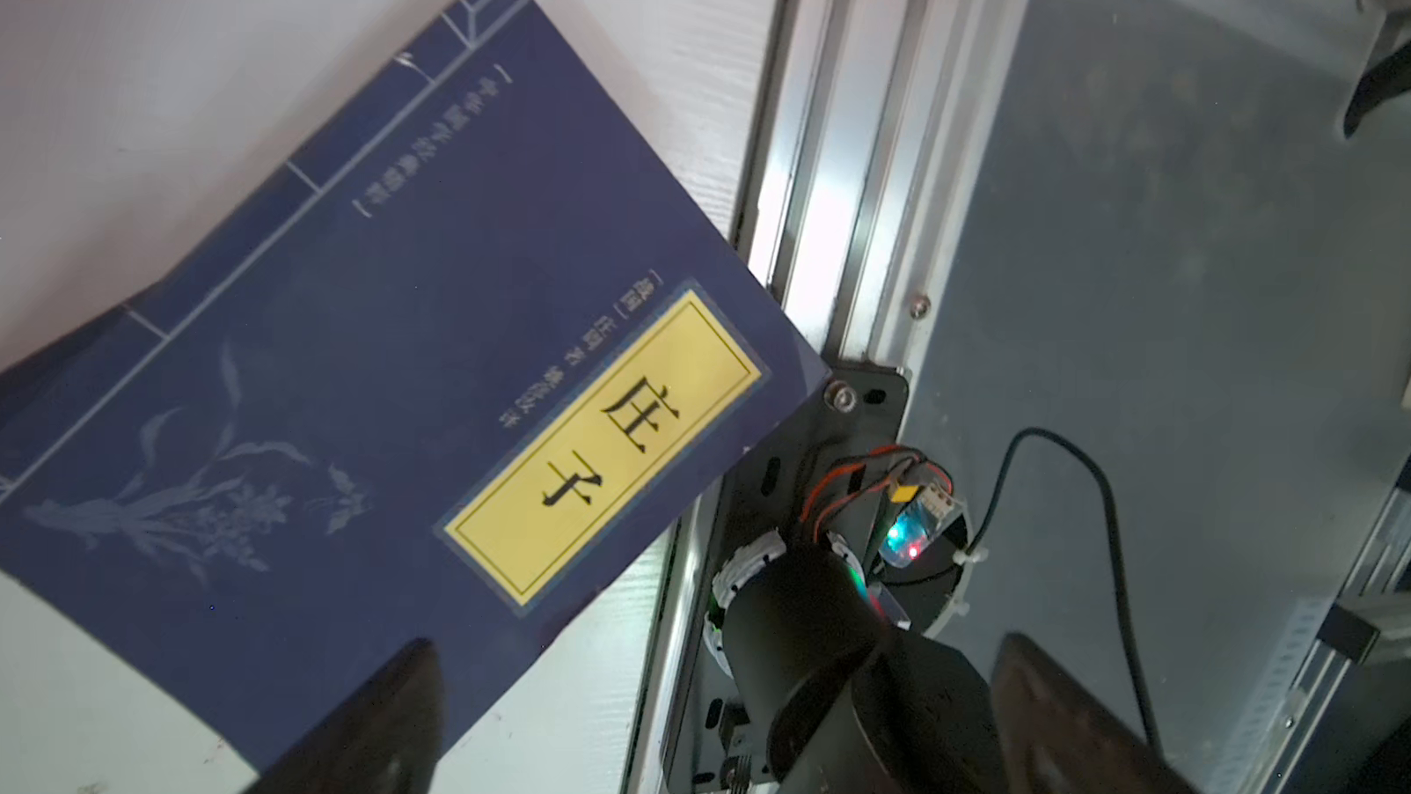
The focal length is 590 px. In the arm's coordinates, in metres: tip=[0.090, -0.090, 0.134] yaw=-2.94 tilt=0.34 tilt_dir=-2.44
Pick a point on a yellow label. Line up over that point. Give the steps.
Yellow label: pixel (684, 372)
Going straight down, the gripper lands at: (638, 425)
Offset right in the image ≈ 0.014 m
Offset up in the image ≈ 0.014 m
Image right, in the arm's axes = (cos(yaw), sin(yaw)) = (cos(-2.94), sin(-2.94)) = (-0.980, -0.200)
Image up, in the arm's axes = (-sin(yaw), cos(yaw)) = (0.200, -0.980)
Move = offset right * image right + offset up * image up = 0.014 * (-0.980, -0.200) + 0.014 * (0.200, -0.980) = (-0.011, -0.017) m
New position = tip + move = (0.090, -0.090) + (-0.011, -0.017) = (0.079, -0.107) m
Length of the move = sqrt((-0.011)^2 + (-0.017)^2) = 0.02025 m
Lined up before moving (within 0.02 m)? 0.02025 >= 0.02, so no
